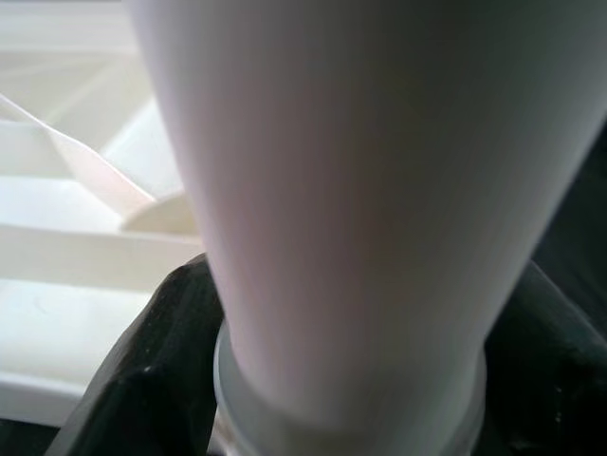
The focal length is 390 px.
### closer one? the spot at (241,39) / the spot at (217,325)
the spot at (241,39)

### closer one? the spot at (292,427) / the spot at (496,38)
the spot at (496,38)

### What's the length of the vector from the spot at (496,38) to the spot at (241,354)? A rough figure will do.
5 centimetres

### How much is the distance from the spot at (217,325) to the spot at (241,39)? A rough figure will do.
4 centimetres

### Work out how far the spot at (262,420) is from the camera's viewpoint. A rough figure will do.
6 centimetres

